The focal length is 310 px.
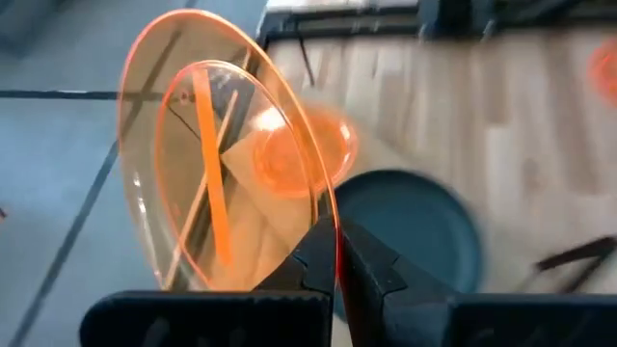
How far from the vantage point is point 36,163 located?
200.3 centimetres

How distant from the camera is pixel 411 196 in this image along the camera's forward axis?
381 mm

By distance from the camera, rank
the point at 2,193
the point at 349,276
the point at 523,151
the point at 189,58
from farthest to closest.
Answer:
the point at 2,193, the point at 523,151, the point at 189,58, the point at 349,276

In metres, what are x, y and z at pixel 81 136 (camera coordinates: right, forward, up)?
(-1.503, 2.026, 0.260)

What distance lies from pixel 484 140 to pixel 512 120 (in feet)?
0.177

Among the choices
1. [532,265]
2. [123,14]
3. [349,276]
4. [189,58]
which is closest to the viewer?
[349,276]

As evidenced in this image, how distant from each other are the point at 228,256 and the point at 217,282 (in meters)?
0.016

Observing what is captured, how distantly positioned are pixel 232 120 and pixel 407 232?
10.72 inches

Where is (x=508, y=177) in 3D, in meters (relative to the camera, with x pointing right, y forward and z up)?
(0.276, 0.432, -0.003)

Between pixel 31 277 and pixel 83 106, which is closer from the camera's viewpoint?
pixel 31 277

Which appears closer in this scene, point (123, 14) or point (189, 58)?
point (189, 58)

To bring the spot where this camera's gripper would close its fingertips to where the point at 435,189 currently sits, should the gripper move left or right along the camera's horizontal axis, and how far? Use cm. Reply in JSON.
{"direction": "right", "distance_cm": 14.1}

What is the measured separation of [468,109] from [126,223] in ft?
5.649

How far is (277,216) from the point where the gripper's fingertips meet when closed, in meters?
0.052

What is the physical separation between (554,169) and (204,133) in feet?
1.536

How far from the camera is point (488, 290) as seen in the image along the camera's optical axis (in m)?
0.374

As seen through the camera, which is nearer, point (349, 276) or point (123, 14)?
point (349, 276)

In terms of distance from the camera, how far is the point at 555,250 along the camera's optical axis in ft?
1.245

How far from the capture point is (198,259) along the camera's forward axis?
0.171 m

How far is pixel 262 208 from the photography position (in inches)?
6.24

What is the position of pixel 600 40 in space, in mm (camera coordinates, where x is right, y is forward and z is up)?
(465, 496, 218)

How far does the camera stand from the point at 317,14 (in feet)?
2.137

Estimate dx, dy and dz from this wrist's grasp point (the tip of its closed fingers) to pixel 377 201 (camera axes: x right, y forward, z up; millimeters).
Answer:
(72, 274, -13)

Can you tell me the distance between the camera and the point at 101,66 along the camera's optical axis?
236.7 cm

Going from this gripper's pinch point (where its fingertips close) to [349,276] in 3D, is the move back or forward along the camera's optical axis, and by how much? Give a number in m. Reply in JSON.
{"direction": "back", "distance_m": 0.027}

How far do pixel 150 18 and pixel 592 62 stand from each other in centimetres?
289.5

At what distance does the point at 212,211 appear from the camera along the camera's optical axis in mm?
169
